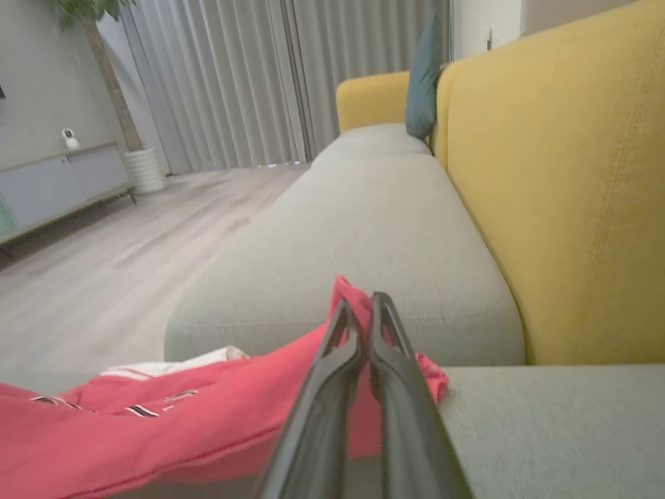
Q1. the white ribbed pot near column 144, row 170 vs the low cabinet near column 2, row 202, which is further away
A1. white ribbed pot

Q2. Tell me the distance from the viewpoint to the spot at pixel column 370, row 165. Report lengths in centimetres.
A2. 122.9

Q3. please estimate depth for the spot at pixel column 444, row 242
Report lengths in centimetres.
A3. 59.9

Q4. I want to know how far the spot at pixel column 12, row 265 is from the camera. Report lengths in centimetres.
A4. 199.0

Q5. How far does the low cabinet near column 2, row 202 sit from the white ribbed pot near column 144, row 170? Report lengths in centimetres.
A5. 126.4

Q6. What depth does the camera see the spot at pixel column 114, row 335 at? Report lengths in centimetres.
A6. 115.2

